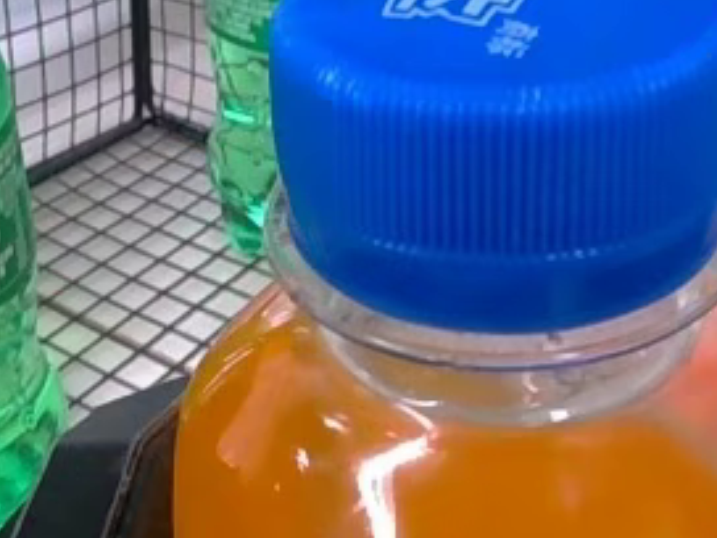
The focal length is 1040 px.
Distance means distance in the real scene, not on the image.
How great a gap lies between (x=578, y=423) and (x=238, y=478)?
0.023m

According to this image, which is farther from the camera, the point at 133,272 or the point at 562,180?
the point at 133,272

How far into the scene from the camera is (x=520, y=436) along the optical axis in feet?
0.218

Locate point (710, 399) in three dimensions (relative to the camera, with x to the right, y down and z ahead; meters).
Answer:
(0.024, 0.009, 0.071)

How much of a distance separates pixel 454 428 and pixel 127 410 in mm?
28

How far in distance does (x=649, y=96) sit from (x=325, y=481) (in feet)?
0.103

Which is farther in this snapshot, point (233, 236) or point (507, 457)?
point (233, 236)

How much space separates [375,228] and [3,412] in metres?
0.173

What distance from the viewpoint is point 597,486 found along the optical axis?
67 mm

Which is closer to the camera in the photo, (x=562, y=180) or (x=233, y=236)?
(x=562, y=180)

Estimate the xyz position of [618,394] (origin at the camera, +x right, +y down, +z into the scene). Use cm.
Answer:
(1.7, 0.8, 6.7)

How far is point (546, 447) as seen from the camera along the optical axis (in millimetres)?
66

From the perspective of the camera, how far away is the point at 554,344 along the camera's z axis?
2.45 inches

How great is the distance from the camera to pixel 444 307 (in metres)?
0.061

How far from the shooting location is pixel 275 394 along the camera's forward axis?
0.236 feet

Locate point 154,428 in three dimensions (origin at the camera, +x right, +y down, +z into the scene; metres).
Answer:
(-0.016, 0.012, 0.079)

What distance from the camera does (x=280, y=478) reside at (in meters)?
0.070

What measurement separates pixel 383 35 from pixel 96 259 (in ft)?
0.904

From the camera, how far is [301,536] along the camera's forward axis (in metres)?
0.069

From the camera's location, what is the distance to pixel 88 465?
74mm
